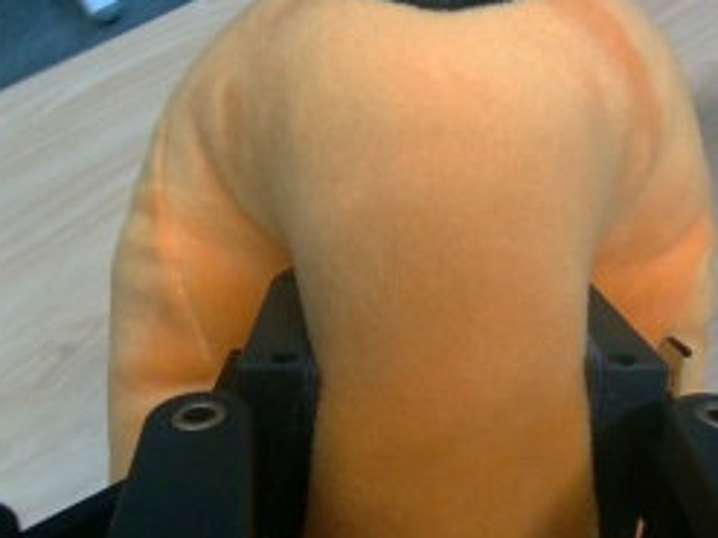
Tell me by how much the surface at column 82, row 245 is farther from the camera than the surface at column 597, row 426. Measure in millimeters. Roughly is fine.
262 mm.
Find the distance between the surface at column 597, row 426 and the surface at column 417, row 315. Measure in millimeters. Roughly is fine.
27 mm.
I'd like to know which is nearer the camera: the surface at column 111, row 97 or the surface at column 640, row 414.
The surface at column 640, row 414.
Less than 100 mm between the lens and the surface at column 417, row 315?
Yes.
